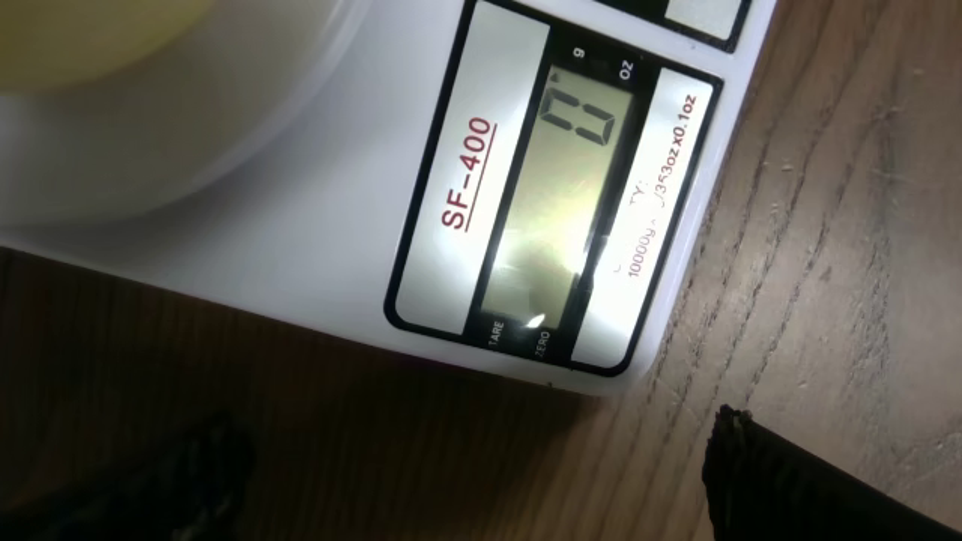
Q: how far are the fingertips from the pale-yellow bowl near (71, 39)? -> 98 millimeters
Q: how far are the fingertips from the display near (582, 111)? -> 70 millimeters
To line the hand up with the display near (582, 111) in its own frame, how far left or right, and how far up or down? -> right by 21 millimeters, then up by 58 millimeters
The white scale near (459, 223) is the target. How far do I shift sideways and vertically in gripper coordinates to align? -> left by 4 millimeters, then up by 37 millimeters
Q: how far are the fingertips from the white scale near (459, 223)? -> 44 millimeters
